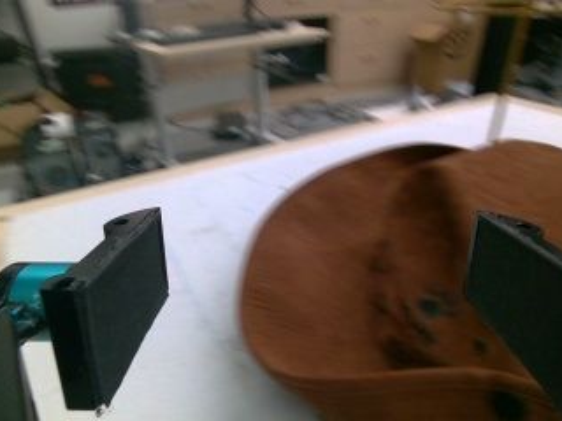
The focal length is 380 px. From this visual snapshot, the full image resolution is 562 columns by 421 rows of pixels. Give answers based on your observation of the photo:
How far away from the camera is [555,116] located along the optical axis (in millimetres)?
640

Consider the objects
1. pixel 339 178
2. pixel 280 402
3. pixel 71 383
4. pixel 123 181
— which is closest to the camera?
pixel 71 383

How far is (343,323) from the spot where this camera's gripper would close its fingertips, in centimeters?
14.9

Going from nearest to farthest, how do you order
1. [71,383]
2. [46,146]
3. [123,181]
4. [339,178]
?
[71,383] < [339,178] < [123,181] < [46,146]

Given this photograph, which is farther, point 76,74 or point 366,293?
point 76,74

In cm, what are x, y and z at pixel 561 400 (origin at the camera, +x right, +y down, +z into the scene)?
(5.2, 3.5, 7.0)

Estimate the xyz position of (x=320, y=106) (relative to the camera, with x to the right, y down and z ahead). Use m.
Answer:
(0.320, -0.851, 3.107)

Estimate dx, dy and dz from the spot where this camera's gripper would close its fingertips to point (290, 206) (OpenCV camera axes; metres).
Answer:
(-0.001, -0.011, 0.185)

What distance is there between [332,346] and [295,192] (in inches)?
4.99

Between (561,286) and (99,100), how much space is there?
294.0 centimetres

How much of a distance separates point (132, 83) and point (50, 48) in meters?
0.687

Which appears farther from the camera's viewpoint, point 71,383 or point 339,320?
point 339,320

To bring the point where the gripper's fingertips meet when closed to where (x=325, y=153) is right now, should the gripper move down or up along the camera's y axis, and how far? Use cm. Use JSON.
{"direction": "up", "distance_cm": 8.6}

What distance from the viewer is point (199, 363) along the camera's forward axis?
23.7cm

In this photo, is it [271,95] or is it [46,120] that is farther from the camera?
[271,95]

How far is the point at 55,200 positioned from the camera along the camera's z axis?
44.1 cm

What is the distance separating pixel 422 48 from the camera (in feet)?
10.081

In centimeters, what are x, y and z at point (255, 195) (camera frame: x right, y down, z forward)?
(-2.8, -1.7, 42.3)

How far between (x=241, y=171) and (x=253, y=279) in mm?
261

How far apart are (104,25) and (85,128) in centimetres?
161.1

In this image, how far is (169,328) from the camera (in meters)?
0.262

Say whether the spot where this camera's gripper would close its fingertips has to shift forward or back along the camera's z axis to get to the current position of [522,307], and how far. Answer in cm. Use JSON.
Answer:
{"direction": "back", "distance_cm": 3.3}

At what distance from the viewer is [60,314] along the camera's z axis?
6.4 cm

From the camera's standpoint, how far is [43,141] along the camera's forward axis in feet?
4.646

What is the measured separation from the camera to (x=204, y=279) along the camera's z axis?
305 mm

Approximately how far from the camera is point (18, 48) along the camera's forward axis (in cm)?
249.1

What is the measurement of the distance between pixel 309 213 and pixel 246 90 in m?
1.966
